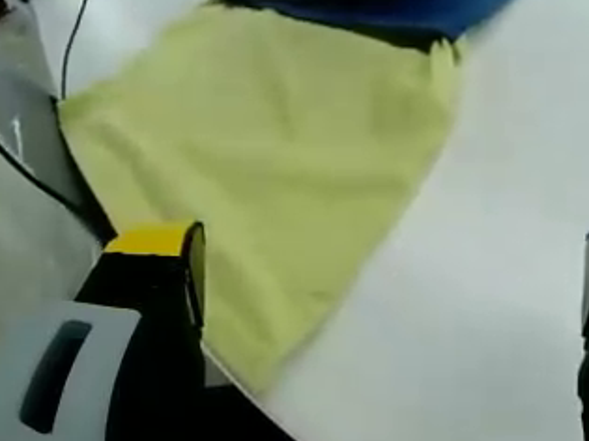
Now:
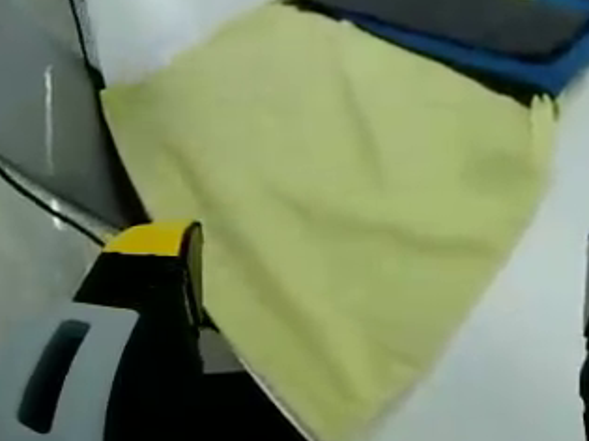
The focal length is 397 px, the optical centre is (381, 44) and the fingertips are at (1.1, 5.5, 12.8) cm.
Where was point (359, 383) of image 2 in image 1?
[276, 323]
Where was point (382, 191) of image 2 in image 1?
[298, 145]
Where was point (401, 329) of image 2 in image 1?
[314, 266]
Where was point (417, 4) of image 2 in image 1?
out of view
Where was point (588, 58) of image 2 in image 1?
[491, 7]
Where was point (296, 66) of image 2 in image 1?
[222, 52]
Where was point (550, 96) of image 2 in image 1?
[449, 41]
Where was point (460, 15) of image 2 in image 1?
out of view
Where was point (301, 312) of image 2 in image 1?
[225, 261]
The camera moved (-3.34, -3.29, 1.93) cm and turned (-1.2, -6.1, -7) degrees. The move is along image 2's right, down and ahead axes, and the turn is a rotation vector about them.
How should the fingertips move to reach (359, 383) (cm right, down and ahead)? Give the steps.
Same point in image 1: (276, 323)
Lens distortion: too large to triangulate
Estimated depth ~ 12.1 cm
Right of the camera ~ -0.9 cm
Down from the camera ~ 14.2 cm
Offset = (right, down, depth) - fingertips = (-0.9, 14.2, 12.1) - (1.1, 5.5, 12.8) = (-2.0, 8.7, -0.7) cm
Between the fingers? no
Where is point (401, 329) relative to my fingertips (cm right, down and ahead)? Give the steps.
Same point in image 1: (314, 266)
Lens distortion: too large to triangulate
Estimated depth ~ 14.2 cm
Right of the camera ~ 0.8 cm
Down from the camera ~ 12.6 cm
Offset = (right, down, depth) - fingertips = (0.8, 12.6, 14.2) - (1.1, 5.5, 12.8) = (-0.3, 7.1, 1.4) cm
Between the fingers? no
